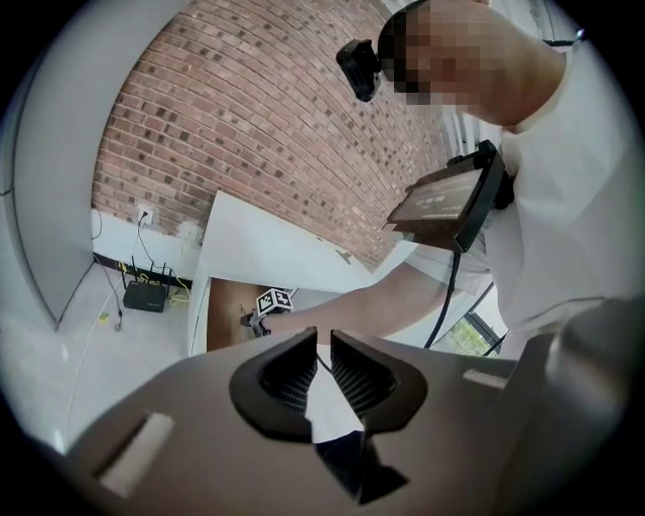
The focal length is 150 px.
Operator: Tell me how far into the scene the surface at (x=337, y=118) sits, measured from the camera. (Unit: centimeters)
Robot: 73.5 centimeters
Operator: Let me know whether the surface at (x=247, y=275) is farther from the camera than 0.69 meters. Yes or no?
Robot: no
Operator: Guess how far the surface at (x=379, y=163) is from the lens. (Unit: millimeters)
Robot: 1066 millimeters
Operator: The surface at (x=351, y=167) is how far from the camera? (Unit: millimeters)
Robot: 991 millimeters
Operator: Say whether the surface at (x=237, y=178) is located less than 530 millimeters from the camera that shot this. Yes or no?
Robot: no
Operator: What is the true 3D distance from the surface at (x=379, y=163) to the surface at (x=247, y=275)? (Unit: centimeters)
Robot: 123.4 centimeters
